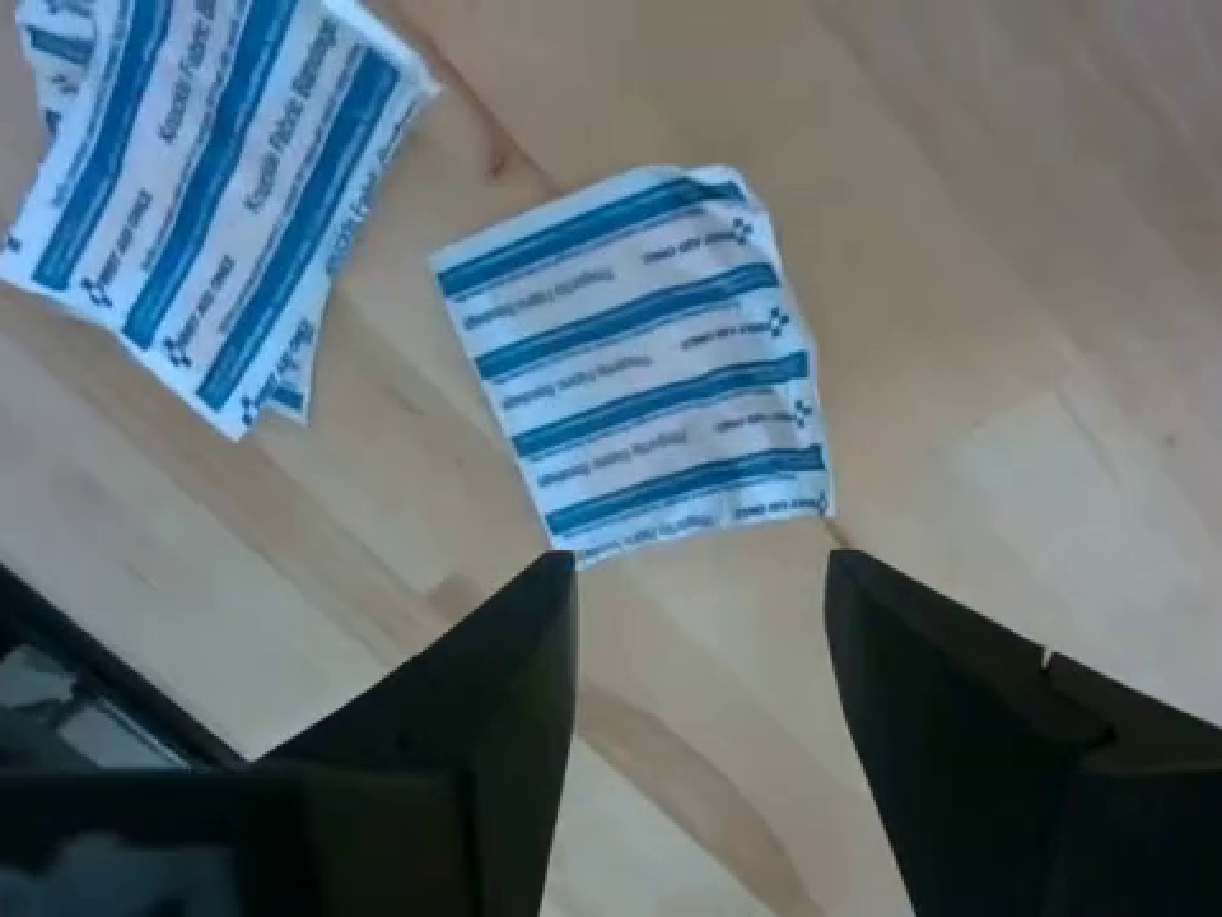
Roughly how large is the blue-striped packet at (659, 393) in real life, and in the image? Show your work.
Actual size ~ 6.4 cm
Endpoints: (579, 192), (713, 528)
Size in pixels = sqrt((713 - 579)**2 + (528 - 192)**2) = 362 px
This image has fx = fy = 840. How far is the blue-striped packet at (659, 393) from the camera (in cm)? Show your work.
Distance = focal length * actual size / size in pixels = 840 * 6.4 / 362 = 14.9 cm
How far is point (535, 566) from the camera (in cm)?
10.1
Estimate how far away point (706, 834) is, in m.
0.20
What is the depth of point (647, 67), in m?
0.12
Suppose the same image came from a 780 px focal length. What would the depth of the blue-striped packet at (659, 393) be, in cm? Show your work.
Distance = focal length * actual size / size in pixels = 780 * 6.4 / 362 = 13.8 cm
